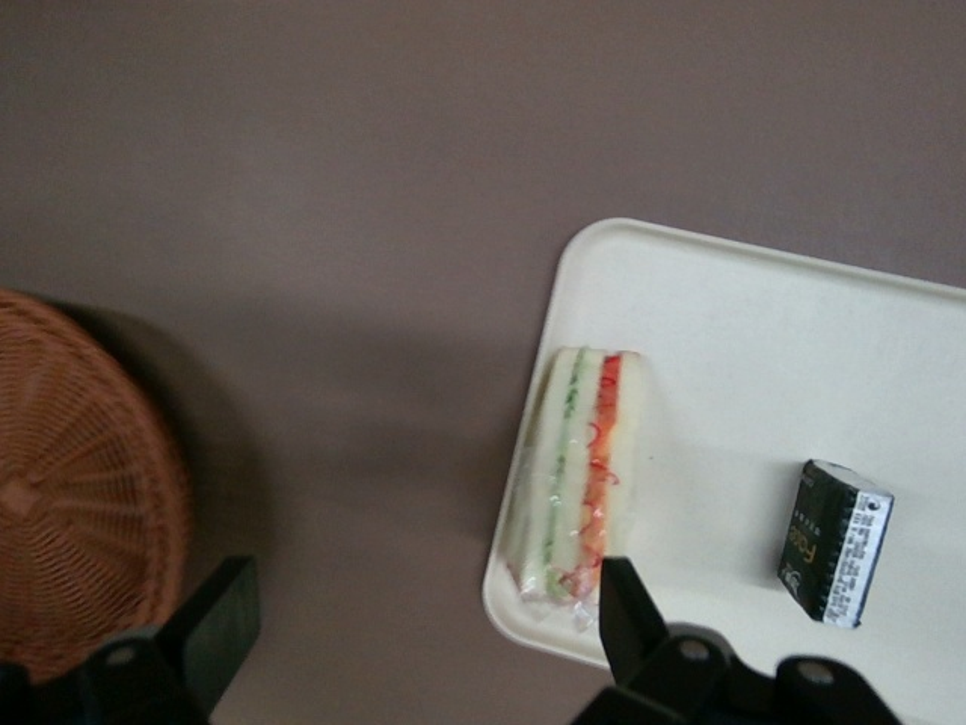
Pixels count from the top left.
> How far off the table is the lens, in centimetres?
The camera is at 36 centimeters.
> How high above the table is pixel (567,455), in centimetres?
Its height is 3 centimeters.
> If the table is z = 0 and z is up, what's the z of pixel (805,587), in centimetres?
It's 4 centimeters up.
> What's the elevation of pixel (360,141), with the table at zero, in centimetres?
Its height is 0 centimeters.
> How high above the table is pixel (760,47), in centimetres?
Its height is 0 centimeters.
